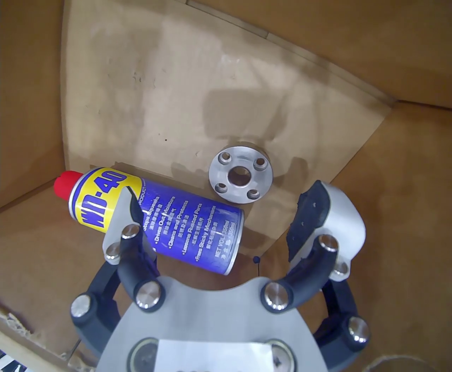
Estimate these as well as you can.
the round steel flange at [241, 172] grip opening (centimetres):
5.6
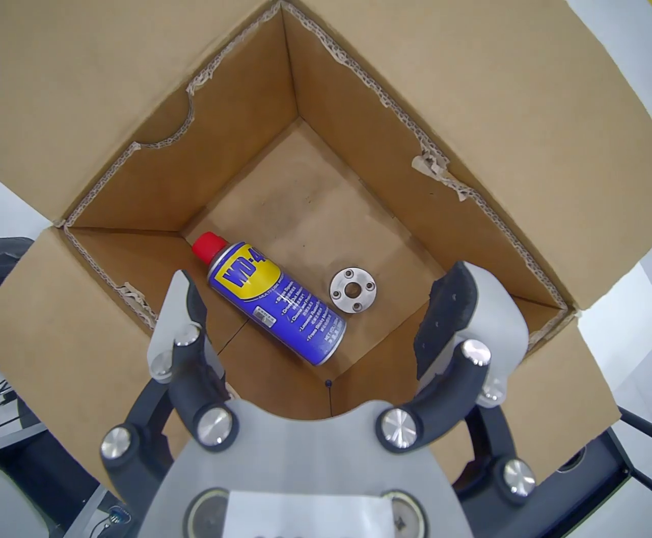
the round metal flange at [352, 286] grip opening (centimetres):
5.6
